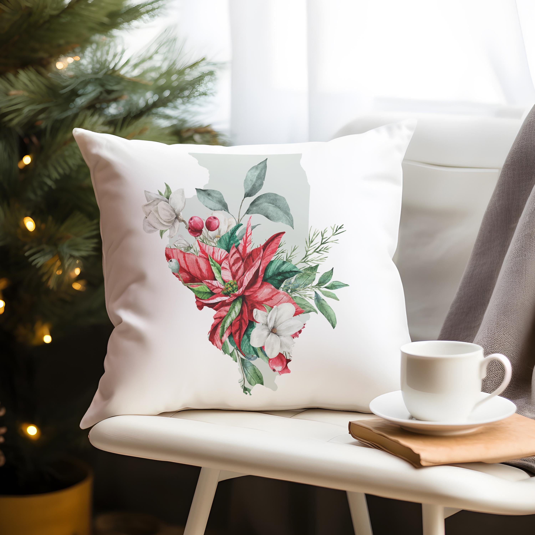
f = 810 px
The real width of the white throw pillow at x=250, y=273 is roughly 361 mm.
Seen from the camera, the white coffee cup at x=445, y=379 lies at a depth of 840 mm.
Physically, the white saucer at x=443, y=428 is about 154 mm in length.
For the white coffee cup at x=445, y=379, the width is 115 mm.
